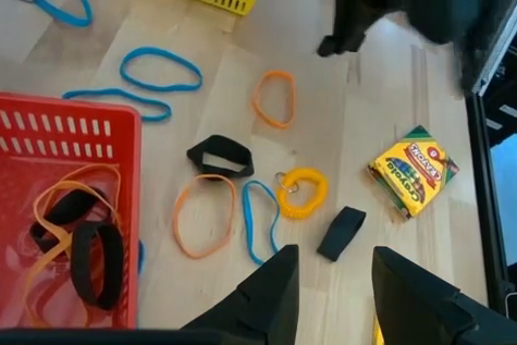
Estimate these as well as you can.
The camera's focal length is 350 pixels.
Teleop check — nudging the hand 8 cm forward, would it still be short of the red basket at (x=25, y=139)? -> Yes.
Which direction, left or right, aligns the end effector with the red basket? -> Left.
